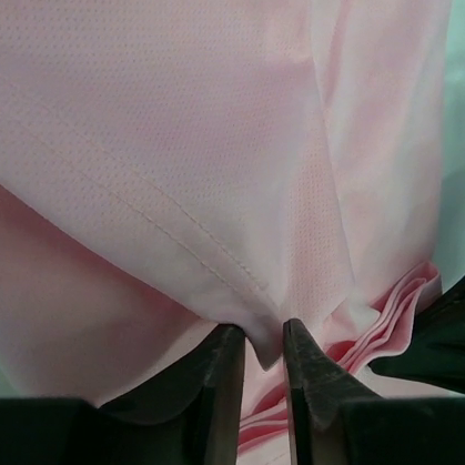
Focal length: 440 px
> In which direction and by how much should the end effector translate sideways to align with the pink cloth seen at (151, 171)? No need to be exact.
left 30 millimeters
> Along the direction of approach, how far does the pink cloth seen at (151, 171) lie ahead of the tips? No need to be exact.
15 millimeters
